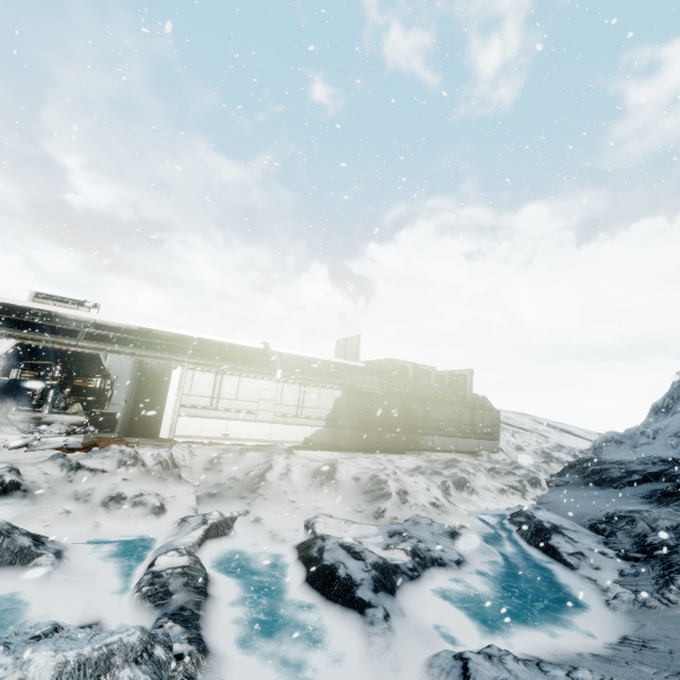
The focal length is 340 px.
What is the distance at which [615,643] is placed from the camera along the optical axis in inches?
200

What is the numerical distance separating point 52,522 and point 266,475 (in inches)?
190

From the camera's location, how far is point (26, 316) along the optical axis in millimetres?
12664

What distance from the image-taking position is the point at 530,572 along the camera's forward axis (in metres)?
7.94

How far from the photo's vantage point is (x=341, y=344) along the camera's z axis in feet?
84.5

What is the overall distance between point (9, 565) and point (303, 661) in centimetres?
477

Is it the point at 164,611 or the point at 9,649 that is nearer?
the point at 9,649

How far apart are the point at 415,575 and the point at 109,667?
4.96m

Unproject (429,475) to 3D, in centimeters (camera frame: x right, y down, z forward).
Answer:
(348, 525, 1317)

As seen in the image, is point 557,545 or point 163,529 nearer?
point 163,529

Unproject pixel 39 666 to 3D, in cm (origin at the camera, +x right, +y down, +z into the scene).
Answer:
(-271, 294, 306)

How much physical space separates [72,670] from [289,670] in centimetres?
238

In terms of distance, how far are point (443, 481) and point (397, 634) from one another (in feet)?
26.9

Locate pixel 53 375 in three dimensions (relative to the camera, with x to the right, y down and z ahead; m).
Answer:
(-13.80, 1.72, 16.39)

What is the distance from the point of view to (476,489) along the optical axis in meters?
13.1

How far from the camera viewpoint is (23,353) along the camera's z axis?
17.1m

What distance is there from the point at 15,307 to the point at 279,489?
12.3 metres

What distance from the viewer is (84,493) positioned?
24.8 ft

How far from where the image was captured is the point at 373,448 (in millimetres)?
16422

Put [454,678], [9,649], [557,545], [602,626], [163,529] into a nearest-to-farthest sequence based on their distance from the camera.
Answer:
[9,649] → [454,678] → [602,626] → [163,529] → [557,545]

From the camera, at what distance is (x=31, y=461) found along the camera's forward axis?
8680mm

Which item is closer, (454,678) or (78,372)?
(454,678)

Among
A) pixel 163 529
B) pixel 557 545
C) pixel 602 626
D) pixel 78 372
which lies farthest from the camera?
pixel 78 372
